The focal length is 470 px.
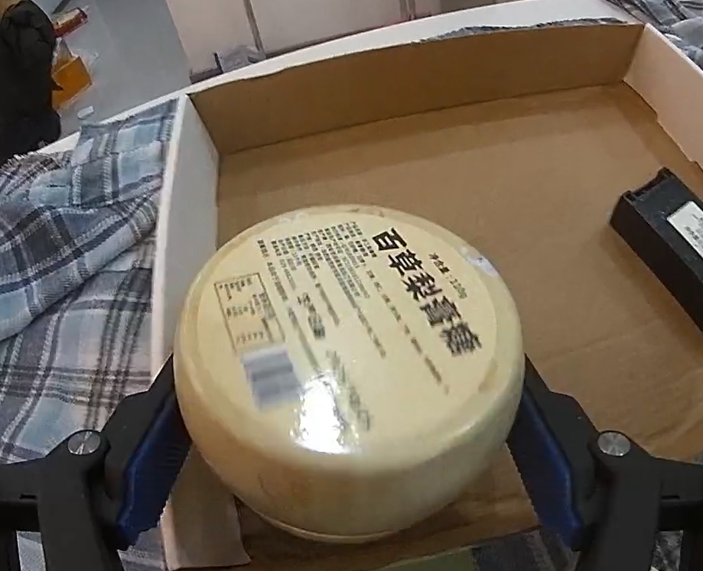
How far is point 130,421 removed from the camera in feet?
0.26

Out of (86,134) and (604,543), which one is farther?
(86,134)

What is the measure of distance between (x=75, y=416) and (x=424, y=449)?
15.2cm

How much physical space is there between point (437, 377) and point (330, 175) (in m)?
0.14

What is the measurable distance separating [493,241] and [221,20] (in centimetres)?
156.9

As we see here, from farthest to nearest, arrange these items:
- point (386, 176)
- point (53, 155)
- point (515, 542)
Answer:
point (53, 155), point (386, 176), point (515, 542)

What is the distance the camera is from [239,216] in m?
0.20

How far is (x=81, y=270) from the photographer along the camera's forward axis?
19.5cm

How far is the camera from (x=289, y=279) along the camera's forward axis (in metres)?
0.09

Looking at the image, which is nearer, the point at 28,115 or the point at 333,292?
the point at 333,292

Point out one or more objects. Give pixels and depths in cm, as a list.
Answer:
- round cream jar [350, 367]: 7.9 cm
- black battery pack [691, 263]: 14.1 cm
- open cardboard box [427, 160]: 20.2 cm

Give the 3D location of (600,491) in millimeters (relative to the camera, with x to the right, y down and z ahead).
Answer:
(42, 37, 67)

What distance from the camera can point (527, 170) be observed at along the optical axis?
193 mm

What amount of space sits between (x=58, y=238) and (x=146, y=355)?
84 mm

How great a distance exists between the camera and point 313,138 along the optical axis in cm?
21.6

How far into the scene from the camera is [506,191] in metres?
0.19

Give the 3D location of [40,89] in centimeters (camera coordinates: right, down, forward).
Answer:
(-89.6, -53.1, 104.2)

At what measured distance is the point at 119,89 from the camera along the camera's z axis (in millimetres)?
1696
